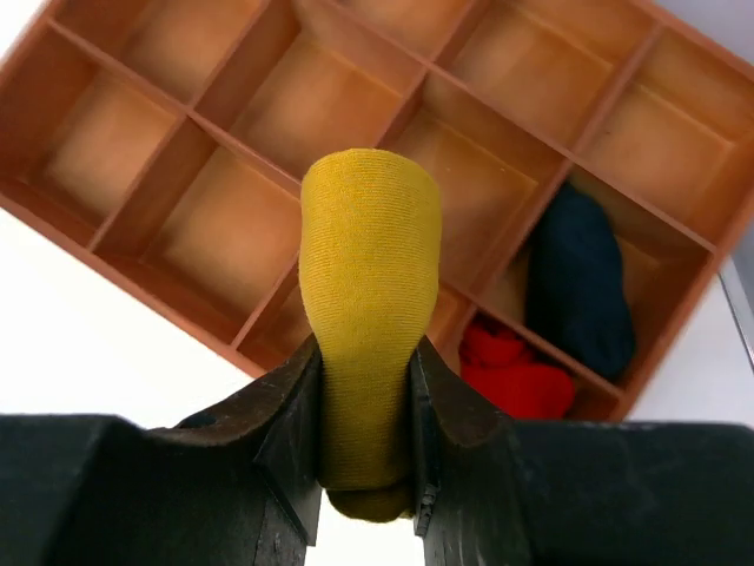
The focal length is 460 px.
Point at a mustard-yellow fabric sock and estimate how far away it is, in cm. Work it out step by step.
Location: (370, 203)
Opposite edges: (361, 517), (373, 150)
Apparent size = √((373 − 361)² + (517 − 150)²) = 367 px
True size ≈ 9.0 cm
Distance from the camera = focal length × true size ÷ apparent size = 460 × 9.0 ÷ 367 = 11.3 cm
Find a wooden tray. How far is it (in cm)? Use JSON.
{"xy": [147, 85], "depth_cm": 22.3}
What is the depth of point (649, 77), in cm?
25.2
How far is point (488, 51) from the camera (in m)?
0.264
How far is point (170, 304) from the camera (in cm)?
22.1
